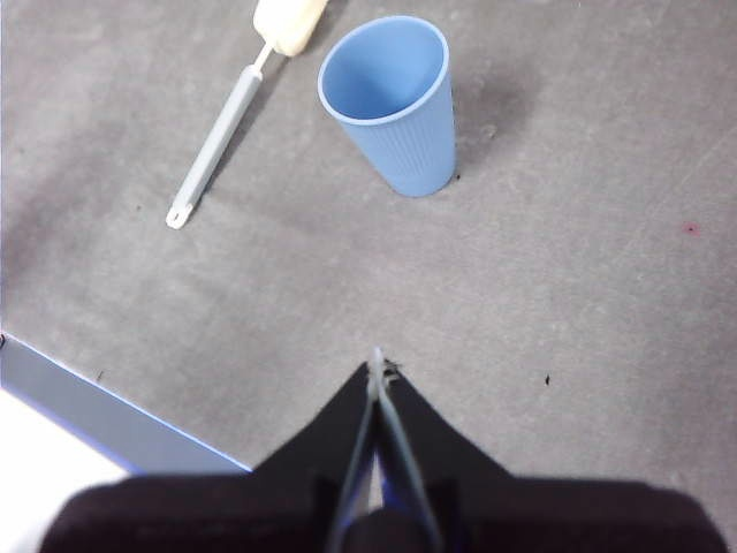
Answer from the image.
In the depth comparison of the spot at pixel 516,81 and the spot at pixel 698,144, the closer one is the spot at pixel 698,144.
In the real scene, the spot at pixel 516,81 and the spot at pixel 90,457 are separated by 44.7 cm, point to point.
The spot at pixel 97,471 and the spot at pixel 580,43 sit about 50.1 cm from each other.
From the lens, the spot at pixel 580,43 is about 41.2 cm away.
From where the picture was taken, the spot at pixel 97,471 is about 39.8 cm away.
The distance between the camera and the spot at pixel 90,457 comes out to 40.5 cm.
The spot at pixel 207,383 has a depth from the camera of 39.5 cm.
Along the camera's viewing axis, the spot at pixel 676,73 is 37.6 cm out.
